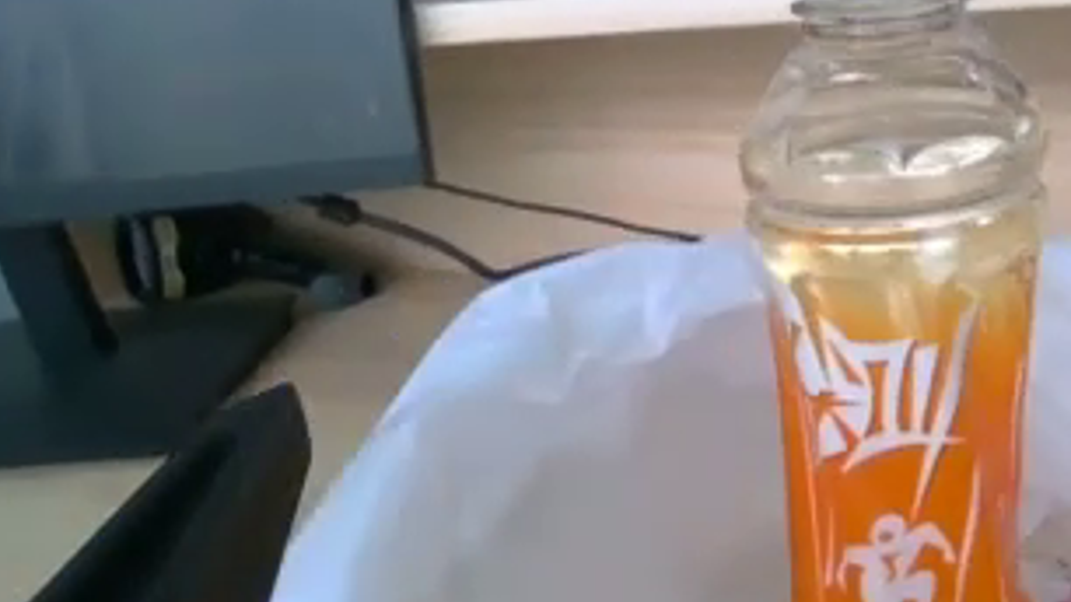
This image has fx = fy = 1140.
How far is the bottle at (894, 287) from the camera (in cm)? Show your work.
Physical span ~ 6.1 cm
Endpoints: (771, 287), (1030, 287)
Span in the image = 1030 - 771 = 259 px
Distance = focal length * physical span / span in the image = 1140 * 6.1 / 259 = 26.8 cm
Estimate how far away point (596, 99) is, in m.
0.65
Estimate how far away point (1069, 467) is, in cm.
38.6
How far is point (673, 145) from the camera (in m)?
0.65
